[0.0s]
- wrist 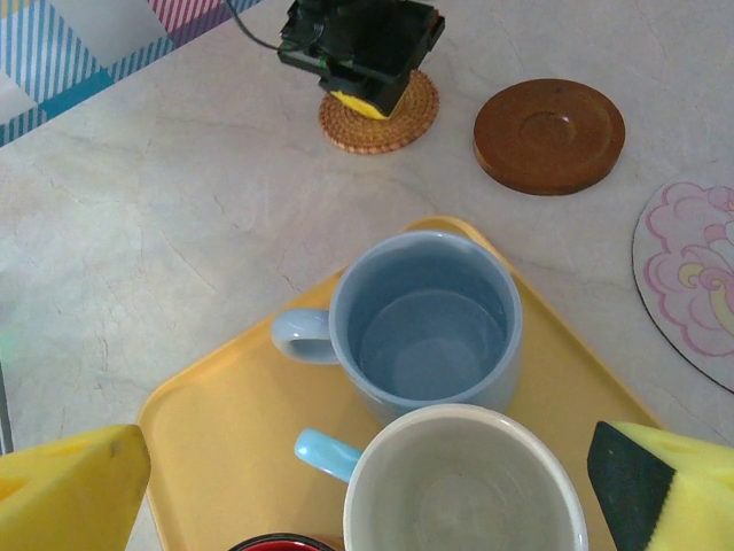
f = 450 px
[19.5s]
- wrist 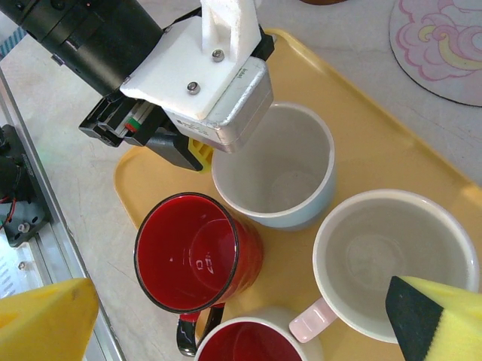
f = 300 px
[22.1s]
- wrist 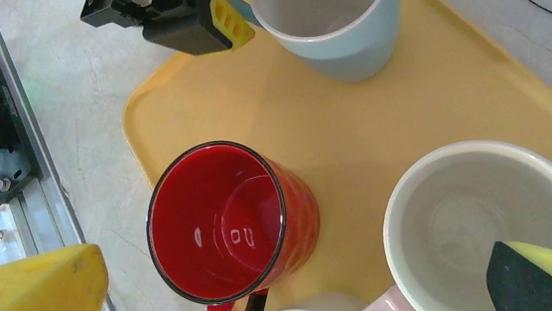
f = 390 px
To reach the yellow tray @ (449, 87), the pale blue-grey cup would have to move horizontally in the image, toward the right.
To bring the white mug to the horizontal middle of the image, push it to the left.
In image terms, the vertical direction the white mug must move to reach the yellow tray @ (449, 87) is up.
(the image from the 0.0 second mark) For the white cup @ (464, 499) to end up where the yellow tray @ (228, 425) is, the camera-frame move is 14.3 centimeters left, 2.3 centimeters up and 5.2 centimeters forward.
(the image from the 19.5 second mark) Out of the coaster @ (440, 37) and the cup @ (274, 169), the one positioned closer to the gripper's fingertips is the cup.
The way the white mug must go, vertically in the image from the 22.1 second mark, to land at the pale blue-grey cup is up.
